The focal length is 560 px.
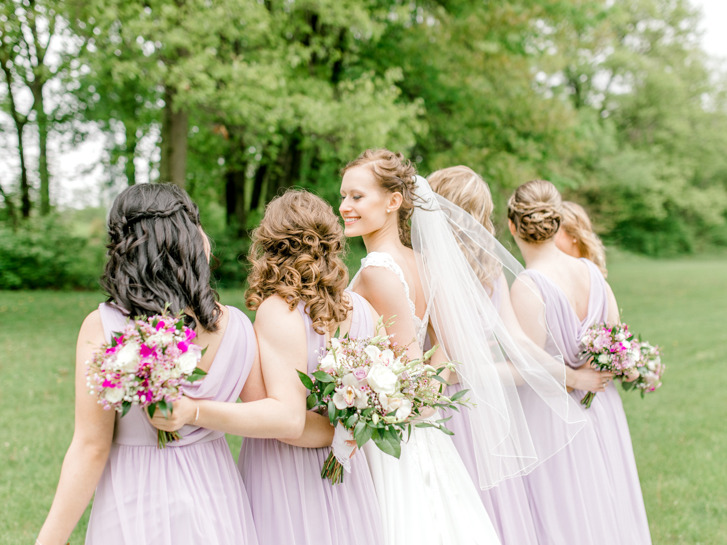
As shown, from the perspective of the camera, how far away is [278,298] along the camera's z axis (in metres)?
2.37

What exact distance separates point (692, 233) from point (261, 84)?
47448mm

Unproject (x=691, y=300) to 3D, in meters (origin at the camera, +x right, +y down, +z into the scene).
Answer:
(10.48, 0.90, 18.01)

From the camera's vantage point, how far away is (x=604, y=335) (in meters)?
3.46

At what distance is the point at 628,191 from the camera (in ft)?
126

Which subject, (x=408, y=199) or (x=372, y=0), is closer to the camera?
(x=408, y=199)

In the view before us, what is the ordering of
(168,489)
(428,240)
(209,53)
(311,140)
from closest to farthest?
(168,489) < (428,240) < (209,53) < (311,140)

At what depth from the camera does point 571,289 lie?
3651mm

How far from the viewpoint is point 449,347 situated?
3.12 m

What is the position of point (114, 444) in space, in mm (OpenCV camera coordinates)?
(-971, 671, 2202)

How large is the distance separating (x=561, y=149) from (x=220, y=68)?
11703mm

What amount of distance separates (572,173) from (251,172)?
47.4 feet

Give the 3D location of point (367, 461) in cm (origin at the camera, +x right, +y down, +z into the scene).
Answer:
(2, 96, 287)

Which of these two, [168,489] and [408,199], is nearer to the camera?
[168,489]

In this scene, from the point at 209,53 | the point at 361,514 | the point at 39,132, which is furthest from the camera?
the point at 39,132

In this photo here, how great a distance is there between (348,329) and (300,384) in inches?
15.4

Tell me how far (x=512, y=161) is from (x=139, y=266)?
1650 centimetres

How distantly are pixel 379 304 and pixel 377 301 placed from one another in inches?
0.8

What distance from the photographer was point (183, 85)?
32.8 ft

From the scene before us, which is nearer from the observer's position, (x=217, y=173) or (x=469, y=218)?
(x=469, y=218)

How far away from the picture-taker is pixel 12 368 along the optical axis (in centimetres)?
856

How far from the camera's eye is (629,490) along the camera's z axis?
139 inches

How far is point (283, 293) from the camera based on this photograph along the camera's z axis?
7.72 feet
